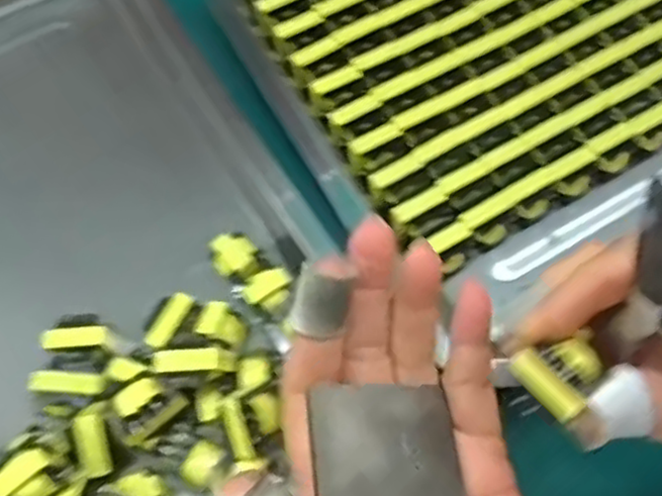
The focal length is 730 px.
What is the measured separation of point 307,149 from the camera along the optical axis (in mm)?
360

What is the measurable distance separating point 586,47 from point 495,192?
0.339ft

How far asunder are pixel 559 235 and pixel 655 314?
140 millimetres

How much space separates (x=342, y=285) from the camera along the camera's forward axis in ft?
0.75

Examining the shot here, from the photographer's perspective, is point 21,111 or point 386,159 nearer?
point 386,159

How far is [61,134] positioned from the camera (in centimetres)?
41.3

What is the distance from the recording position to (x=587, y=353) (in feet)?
0.70

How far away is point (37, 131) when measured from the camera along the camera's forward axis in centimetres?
41.5

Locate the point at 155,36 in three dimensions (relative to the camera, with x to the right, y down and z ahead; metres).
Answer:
(-0.092, -0.115, 0.408)

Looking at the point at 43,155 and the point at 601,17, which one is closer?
the point at 601,17

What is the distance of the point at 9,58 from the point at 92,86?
0.05 m

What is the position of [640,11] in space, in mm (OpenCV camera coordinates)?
(166, -128, 365)

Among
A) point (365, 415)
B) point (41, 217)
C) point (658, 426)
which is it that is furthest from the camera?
point (41, 217)

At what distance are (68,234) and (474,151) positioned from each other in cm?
20.6

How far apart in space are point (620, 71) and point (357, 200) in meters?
0.15

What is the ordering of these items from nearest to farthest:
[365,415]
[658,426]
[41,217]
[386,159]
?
[658,426]
[365,415]
[386,159]
[41,217]

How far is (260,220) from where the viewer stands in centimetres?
35.9

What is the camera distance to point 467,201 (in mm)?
337

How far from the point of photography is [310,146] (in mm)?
360

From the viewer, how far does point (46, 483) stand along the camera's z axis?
0.30 meters

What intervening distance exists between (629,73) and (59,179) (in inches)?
11.85

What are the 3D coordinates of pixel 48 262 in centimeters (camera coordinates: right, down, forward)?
(-13.4, 0.5, 38.8)

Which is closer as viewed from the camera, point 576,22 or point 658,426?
point 658,426
